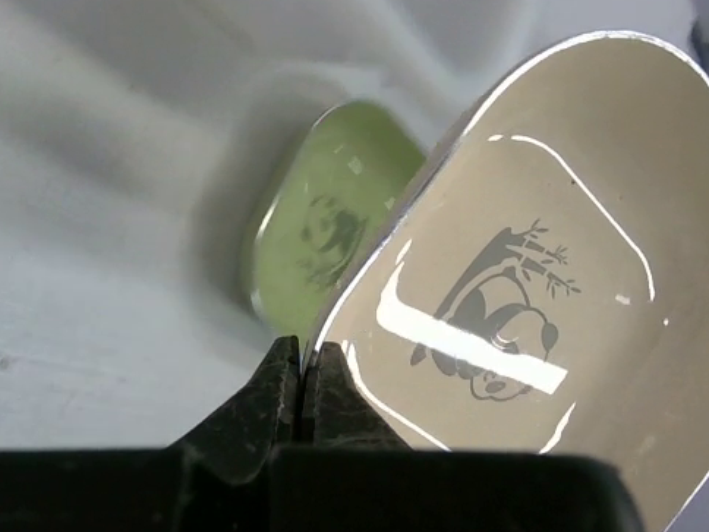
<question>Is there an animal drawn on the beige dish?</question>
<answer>Yes, a panda is printed on it.</answer>
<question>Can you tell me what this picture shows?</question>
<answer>A dark gripper holds the edge of a glossy beige dish with a grey panda design, above a green dish with a similar print lying on a whitish surface.</answer>
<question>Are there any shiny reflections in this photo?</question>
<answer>Yes, bright white glare shows on the glossy beige dish, including a broad streak across its printed design.</answer>
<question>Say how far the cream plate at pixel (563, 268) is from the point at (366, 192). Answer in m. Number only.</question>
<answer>0.189</answer>
